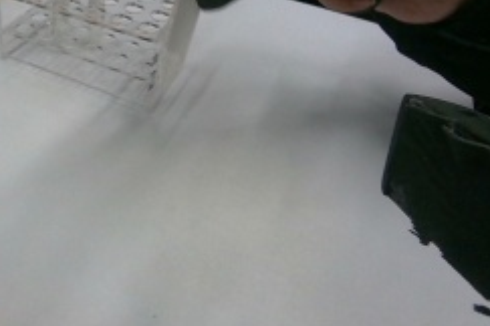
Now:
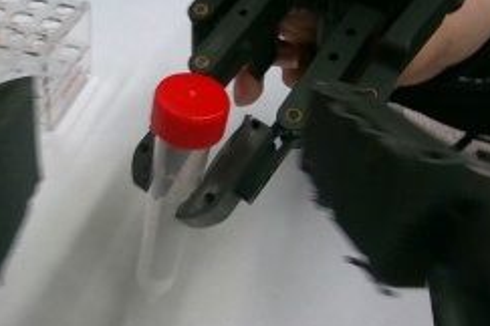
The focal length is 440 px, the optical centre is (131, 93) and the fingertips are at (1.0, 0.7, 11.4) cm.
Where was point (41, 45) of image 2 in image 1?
[154, 32]
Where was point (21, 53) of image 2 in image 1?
[134, 38]
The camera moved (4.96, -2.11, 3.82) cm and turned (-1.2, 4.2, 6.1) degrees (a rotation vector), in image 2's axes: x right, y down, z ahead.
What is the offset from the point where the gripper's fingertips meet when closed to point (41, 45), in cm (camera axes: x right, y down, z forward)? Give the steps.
In image 1: (154, 32)
Lens distortion: small
Without the rotation = (154, 32) rotated by (1.2, -4.2, -6.1) degrees = (115, 22)
Parallax in x = 115 − 41 = 74 px
Pixels from centre = 115 − 131 = -16 px
Depth = (focal length × move right − pixels from centre × move ahead) / parallax = (440 × 4.96 − (-16) × 3.82) / 74 = (2182.4 − (-61.12)) / 74 = 2243.52 / 74 = 30.3 cm
Right of the camera = (x − centre x) × depth / focal length = (41 − 131) × 30.3 / 440 = -6.2 cm
Down from the camera = (y − centre y) × depth / focal length = (45 − 93) × 30.3 / 440 = -3.3 cm
Offset = (right, down, depth) − fingertips = (-6.2, -3.3, 30.3) − (1.0, 0.7, 11.4) = (-7.2, -4.0, 18.9) cm
Between the fingers? no
